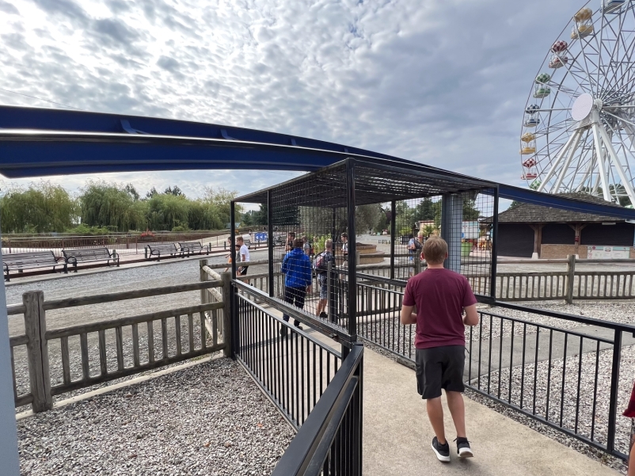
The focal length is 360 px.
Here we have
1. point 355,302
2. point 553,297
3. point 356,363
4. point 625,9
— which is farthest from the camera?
point 625,9

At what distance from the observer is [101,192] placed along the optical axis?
37.4 m

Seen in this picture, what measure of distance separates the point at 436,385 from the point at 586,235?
75.3 ft

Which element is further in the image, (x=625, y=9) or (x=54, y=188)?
(x=54, y=188)

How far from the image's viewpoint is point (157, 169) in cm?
207

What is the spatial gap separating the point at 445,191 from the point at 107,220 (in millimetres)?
40211

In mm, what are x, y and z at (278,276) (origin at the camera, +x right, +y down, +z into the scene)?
(-485, 491, 4484)

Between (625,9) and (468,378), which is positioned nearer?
(468,378)

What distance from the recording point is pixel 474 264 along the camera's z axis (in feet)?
14.2

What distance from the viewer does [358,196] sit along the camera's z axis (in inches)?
187

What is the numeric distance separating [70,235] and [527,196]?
111 feet

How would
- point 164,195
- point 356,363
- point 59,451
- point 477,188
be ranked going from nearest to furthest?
1. point 356,363
2. point 59,451
3. point 477,188
4. point 164,195

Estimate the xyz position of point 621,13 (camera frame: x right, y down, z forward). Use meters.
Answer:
(18.32, -13.52, 21.73)

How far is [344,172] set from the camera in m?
2.39

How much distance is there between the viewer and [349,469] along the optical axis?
5.37 feet

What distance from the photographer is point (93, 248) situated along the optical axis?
19.7 m

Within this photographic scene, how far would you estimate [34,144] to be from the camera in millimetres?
1315

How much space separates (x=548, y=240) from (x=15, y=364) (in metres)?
24.6

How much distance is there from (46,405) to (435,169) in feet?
14.4

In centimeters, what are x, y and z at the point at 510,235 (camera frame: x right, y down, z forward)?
(1296, -15, 2366)

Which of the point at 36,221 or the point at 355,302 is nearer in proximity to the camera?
the point at 355,302

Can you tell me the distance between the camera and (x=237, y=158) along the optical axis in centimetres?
245

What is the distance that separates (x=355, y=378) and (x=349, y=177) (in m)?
1.13
